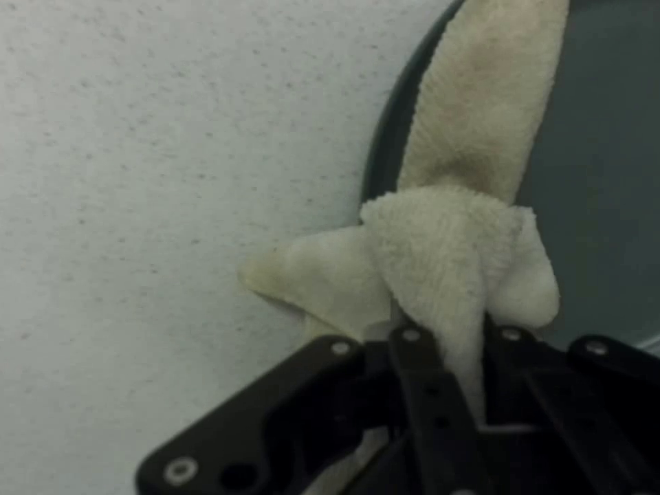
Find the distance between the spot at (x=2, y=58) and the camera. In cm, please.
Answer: Approximately 21.9 cm
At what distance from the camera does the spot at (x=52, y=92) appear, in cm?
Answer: Approximately 22.6 cm
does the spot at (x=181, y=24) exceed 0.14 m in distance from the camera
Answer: Yes
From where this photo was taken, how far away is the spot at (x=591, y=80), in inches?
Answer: Approximately 8.9 in
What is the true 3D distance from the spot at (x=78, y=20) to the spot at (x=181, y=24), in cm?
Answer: Approximately 4.3 cm
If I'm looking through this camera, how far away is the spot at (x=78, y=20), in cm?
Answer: Approximately 21.5 cm
